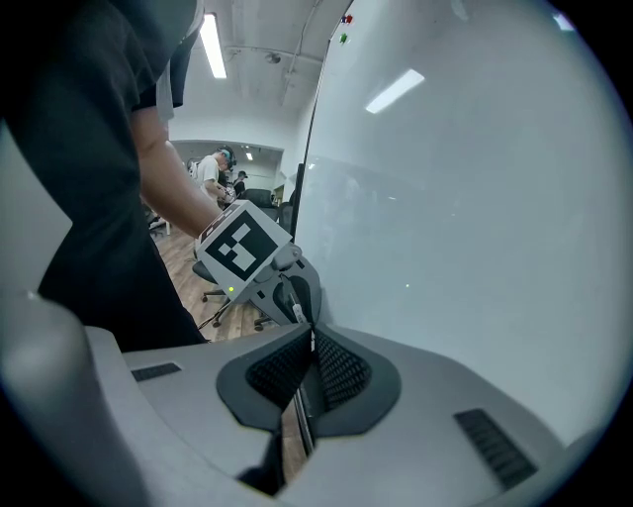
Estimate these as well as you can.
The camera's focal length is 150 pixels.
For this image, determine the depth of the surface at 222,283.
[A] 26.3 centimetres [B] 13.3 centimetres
[B] 13.3 centimetres
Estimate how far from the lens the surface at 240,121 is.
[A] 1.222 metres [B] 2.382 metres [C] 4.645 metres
[B] 2.382 metres
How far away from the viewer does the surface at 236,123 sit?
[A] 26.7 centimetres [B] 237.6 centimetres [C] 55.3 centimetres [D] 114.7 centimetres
[B] 237.6 centimetres
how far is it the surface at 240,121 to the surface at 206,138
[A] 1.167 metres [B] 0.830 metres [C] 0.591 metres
[B] 0.830 metres
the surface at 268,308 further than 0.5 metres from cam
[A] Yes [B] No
[B] No
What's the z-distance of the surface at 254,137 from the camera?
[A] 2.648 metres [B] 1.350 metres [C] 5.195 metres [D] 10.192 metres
[A] 2.648 metres
